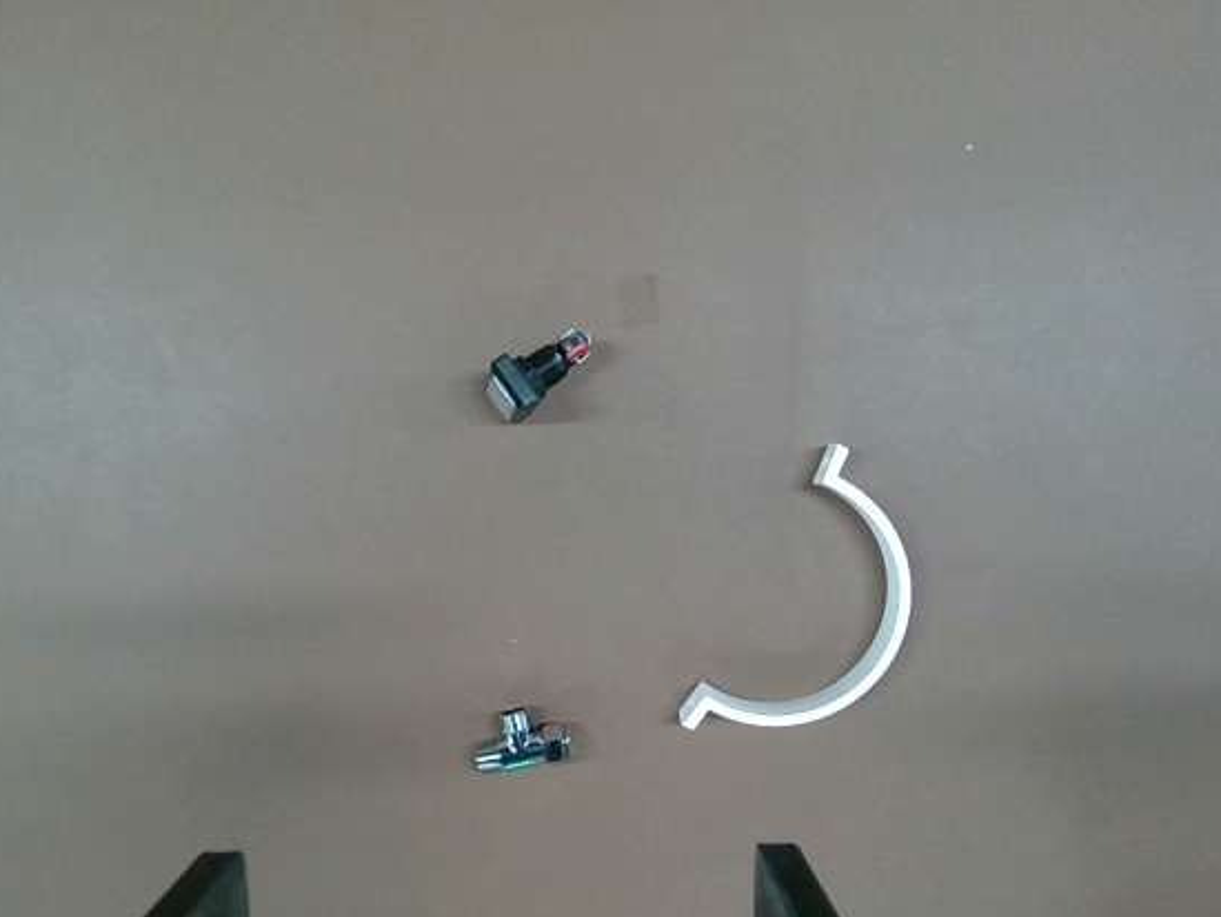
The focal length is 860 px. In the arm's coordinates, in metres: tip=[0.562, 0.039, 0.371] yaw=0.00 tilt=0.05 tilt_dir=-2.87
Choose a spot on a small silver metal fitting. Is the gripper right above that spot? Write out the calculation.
Small silver metal fitting: at (520, 744)
Going straight down, the gripper lands at: (574, 580)
Gap right in the image ≈ -0.035 m
Gap up in the image ≈ -0.102 m
Image right, in the arm's axes = (cos(yaw), sin(yaw)) = (cos(0.00), sin(0.00)) = (1.000, 0.000)
Image up, in the arm's axes = (-sin(yaw), cos(yaw)) = (0.000, 1.000)
Move = gap right × image right + gap up × image up = -0.035 × (1.000, 0.000) + (-0.102) × (0.000, 1.000) = (-0.035, -0.102) m
Goal = tip + move = (0.562, 0.039) + (-0.035, -0.102) = (0.527, -0.063) m
Length of the move = √((-0.035)² + (-0.102)²) = 0.108 m
Lined up (within 0.02 m)? 0.108 ≥ 0.02, so no
